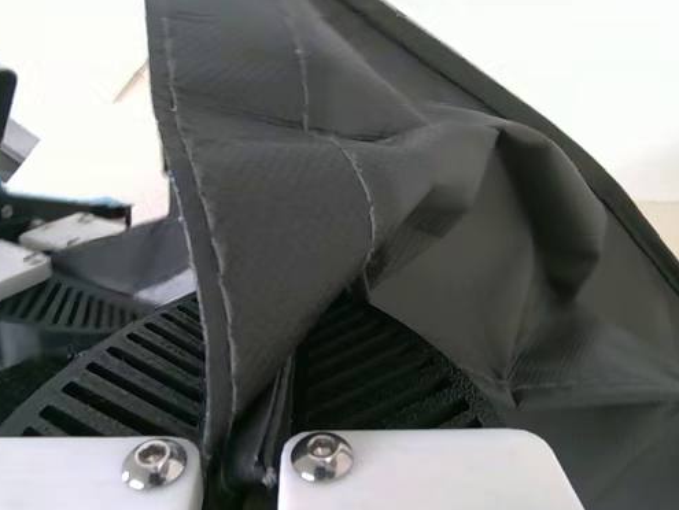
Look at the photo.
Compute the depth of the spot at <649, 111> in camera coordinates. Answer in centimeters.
Around 38.8 cm
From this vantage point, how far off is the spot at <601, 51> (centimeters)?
Around 36.9 cm
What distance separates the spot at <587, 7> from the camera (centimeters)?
Around 35.4 cm
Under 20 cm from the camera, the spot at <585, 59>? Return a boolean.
False
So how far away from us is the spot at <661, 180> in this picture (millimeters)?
Around 441 mm
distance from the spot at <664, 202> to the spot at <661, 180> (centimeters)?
Around 3.0 cm
